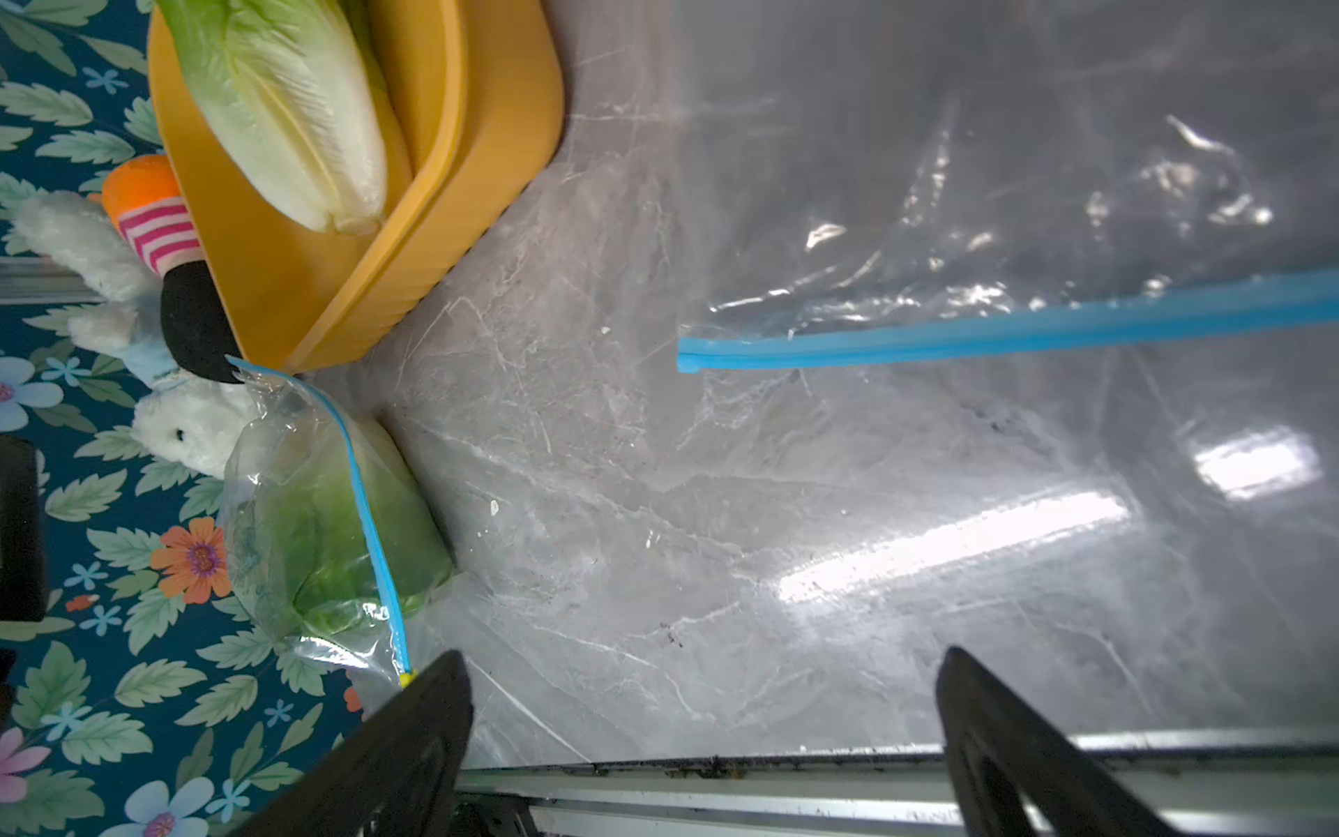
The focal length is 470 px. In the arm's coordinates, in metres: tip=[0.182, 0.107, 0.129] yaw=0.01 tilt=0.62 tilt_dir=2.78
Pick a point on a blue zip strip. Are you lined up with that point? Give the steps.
Blue zip strip: at (1090, 326)
Spot straight below the gripper: (860, 474)
Error right in the image ≈ 0.064 m
Error up in the image ≈ 0.059 m
Image right, in the arm's axes = (cos(yaw), sin(yaw)) = (cos(0.01), sin(0.01)) = (1.000, 0.010)
Image up, in the arm's axes = (-sin(yaw), cos(yaw)) = (-0.010, 1.000)
Move = error right · image right + error up · image up = 0.064 · (1.000, 0.010) + 0.059 · (-0.010, 1.000) = (0.063, 0.060) m
New position = tip + move = (0.182, 0.107) + (0.063, 0.060) = (0.245, 0.167) m
Length of the move = √(0.063² + 0.060²) = 0.087 m
Lined up (within 0.02 m)? 0.087 ≥ 0.02, so no
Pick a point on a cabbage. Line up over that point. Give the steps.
Cabbage: at (272, 56)
Spot straight below the gripper: (860, 474)
Error right in the image ≈ -0.270 m
Error up in the image ≈ 0.169 m
Image right, in the arm's axes = (cos(yaw), sin(yaw)) = (cos(0.01), sin(0.01)) = (1.000, 0.010)
Image up, in the arm's axes = (-sin(yaw), cos(yaw)) = (-0.010, 1.000)
Move = error right · image right + error up · image up = -0.270 · (1.000, 0.010) + 0.169 · (-0.010, 1.000) = (-0.272, 0.166) m
New position = tip + move = (0.182, 0.107) + (-0.272, 0.166) = (-0.090, 0.273) m
Length of the move = √((-0.272)² + 0.166²) = 0.319 m
Lined up before moving (within 0.02 m)? 0.319 ≥ 0.02, so no
